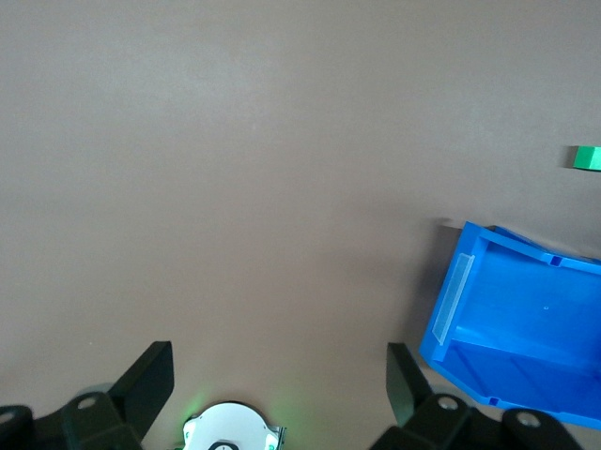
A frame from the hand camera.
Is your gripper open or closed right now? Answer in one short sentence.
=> My gripper is open.
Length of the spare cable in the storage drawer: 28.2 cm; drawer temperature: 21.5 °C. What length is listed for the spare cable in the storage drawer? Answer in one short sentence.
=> The spare cable is listed as 28.2 cm long.
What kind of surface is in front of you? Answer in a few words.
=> A plain, smooth greyish-beige surface
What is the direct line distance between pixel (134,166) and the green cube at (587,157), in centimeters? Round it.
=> 73
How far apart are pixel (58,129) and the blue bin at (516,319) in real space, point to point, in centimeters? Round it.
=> 85
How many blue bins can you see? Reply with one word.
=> One
